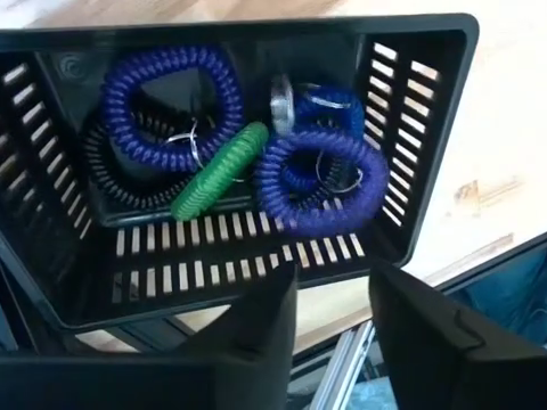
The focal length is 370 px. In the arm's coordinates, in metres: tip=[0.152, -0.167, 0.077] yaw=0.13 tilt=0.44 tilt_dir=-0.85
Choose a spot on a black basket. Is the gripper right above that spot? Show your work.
Black basket: pixel (107, 272)
Where the gripper would land: (290, 164)
Offset right in the image ≈ -0.083 m
Offset up in the image ≈ -0.041 m
Image right, in the arm's axes = (cos(yaw), sin(yaw)) = (cos(0.13), sin(0.13)) = (0.992, 0.130)
Image up, in the arm's axes = (-sin(yaw), cos(yaw)) = (-0.130, 0.992)
Move = offset right · image right + offset up · image up = -0.083 · (0.992, 0.130) + (-0.041) · (-0.130, 0.992) = (-0.077, -0.051) m
Target = tip + move = (0.152, -0.167) + (-0.077, -0.051) = (0.075, -0.218) m
Distance to move = √((-0.077)² + (-0.051)²) = 0.092 m
Lined up (within 0.02 m)? 0.092 ≥ 0.02, so no
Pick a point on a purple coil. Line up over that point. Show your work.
Purple coil: pixel (319, 222)
Where the gripper would land: (290, 164)
Offset right in the image ≈ 0.011 m
Offset up in the image ≈ -0.027 m
Image right, in the arm's axes = (cos(yaw), sin(yaw)) = (cos(0.13), sin(0.13)) = (0.992, 0.130)
Image up, in the arm's axes = (-sin(yaw), cos(yaw)) = (-0.130, 0.992)
Move = offset right · image right + offset up · image up = 0.011 · (0.992, 0.130) + (-0.027) · (-0.130, 0.992) = (0.014, -0.025) m
Target = tip + move = (0.152, -0.167) + (0.014, -0.025) = (0.166, -0.192) m
Distance to move = √(0.014² + (-0.025)²) = 0.029 m
Already lined up (within 0.02 m)? 0.029 ≥ 0.02, so no
